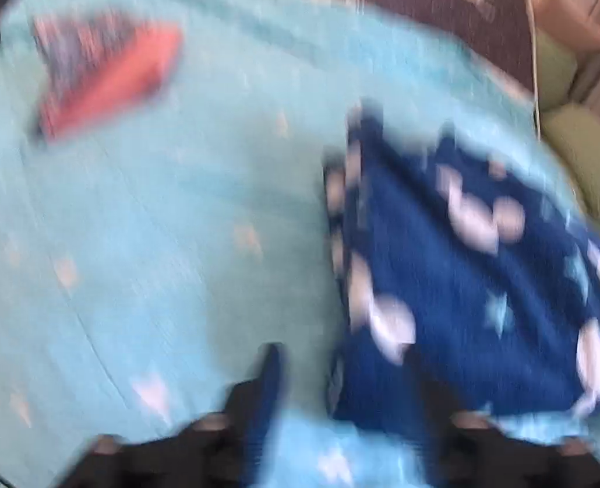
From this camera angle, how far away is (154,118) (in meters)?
0.375

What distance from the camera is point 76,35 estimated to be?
0.379 meters

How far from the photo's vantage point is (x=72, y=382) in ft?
0.596

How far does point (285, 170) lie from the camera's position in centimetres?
35.0

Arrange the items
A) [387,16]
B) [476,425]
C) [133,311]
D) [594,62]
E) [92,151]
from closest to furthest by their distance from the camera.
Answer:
[476,425], [133,311], [92,151], [387,16], [594,62]

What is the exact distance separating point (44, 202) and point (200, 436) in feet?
1.018

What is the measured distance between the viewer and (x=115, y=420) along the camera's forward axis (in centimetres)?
17.5

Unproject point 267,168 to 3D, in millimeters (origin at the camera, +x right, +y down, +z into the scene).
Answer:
(-32, -74, 347)

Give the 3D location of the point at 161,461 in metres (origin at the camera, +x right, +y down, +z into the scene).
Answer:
(-0.033, 0.048, 0.066)

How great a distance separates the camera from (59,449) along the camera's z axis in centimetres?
15.2

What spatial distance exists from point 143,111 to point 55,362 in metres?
0.306

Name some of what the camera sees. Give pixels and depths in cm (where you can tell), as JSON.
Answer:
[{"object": "light blue star-print bedspread", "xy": [152, 246], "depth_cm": 26.2}, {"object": "navy star-patterned garment", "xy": [472, 293]}]

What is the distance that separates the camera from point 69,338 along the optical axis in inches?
7.88

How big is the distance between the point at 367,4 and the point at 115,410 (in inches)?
43.32

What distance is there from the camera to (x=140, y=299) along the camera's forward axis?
230 millimetres

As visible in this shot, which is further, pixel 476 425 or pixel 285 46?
pixel 285 46

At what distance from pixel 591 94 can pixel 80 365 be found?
6.078ft

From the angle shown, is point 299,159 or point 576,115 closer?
point 299,159
